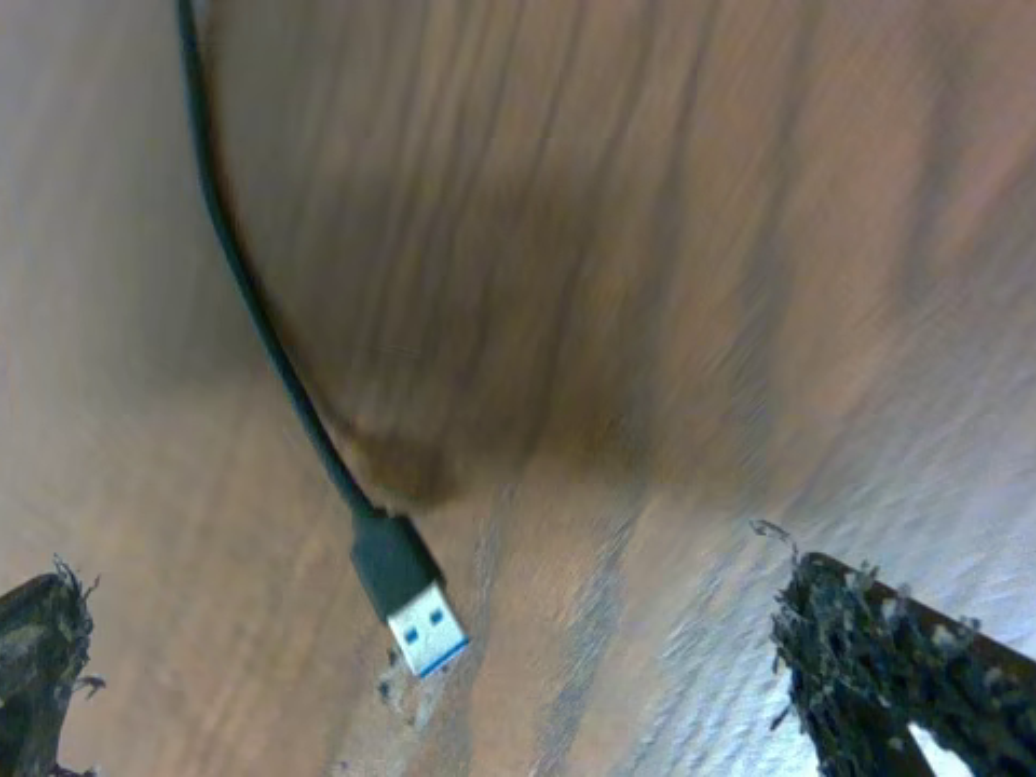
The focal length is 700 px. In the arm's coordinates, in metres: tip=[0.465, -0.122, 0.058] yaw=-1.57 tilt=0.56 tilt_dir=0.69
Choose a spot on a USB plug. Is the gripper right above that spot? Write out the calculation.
USB plug: at (400, 573)
Going straight down, the gripper lands at: (524, 540)
Offset right in the image ≈ -0.022 m
Offset up in the image ≈ -0.005 m
Image right, in the arm's axes = (cos(yaw), sin(yaw)) = (cos(-1.57), sin(-1.57)) = (0.001, -1.000)
Image up, in the arm's axes = (-sin(yaw), cos(yaw)) = (1.000, 0.001)
Move = offset right * image right + offset up * image up = -0.022 * (0.001, -1.000) + (-0.005) * (1.000, 0.001) = (-0.005, 0.022) m
Goal = tip + move = (0.465, -0.122) + (-0.005, 0.022) = (0.460, -0.100) m
Distance to move = sqrt((-0.005)^2 + 0.022^2) = 0.023 m
Lined up (within 0.02 m)? 0.023 >= 0.02, so no
